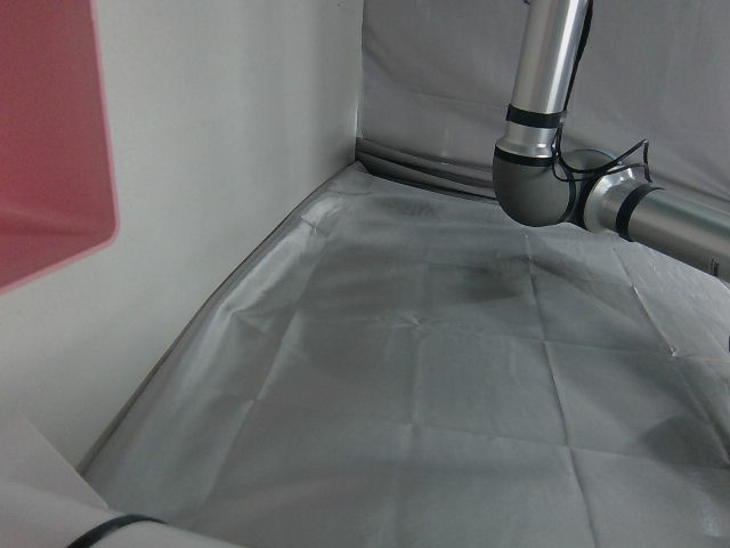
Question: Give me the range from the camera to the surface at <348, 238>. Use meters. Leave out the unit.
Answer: 0.935

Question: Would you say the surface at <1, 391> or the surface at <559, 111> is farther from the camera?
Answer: surface at <559, 111>

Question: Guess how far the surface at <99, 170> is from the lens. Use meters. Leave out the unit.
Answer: 0.343

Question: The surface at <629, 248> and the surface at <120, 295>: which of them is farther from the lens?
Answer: surface at <629, 248>

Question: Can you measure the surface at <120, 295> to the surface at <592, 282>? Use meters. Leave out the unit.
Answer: 0.709

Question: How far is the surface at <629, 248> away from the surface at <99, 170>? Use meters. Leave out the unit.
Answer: 0.943

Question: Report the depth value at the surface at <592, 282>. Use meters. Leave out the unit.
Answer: 0.869

